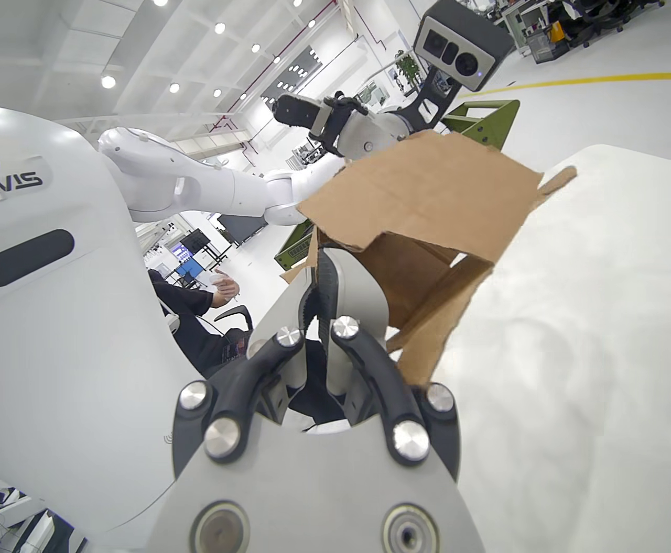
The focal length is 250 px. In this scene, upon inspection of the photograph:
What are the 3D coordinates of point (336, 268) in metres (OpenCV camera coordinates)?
(0.006, -0.001, 0.103)

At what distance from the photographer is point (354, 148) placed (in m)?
0.232

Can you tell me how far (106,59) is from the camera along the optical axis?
3.514 metres

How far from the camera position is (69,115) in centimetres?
381.6

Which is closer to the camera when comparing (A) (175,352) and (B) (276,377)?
(B) (276,377)

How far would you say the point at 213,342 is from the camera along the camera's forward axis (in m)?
1.005

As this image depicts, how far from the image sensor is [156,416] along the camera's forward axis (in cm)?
27.1

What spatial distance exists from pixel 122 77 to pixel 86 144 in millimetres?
5550

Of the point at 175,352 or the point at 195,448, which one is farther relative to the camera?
the point at 175,352

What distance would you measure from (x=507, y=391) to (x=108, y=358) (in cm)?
44.5

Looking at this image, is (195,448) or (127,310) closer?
(195,448)

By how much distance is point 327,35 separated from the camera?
5.408 meters

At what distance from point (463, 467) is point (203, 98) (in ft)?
23.591

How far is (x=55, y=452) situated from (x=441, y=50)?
0.465m

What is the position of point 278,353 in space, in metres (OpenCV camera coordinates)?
(-0.014, 0.027, 0.081)

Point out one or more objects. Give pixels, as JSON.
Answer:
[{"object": "cardboard", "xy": [435, 184]}]

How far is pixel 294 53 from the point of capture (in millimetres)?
5603

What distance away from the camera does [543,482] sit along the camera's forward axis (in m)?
0.217
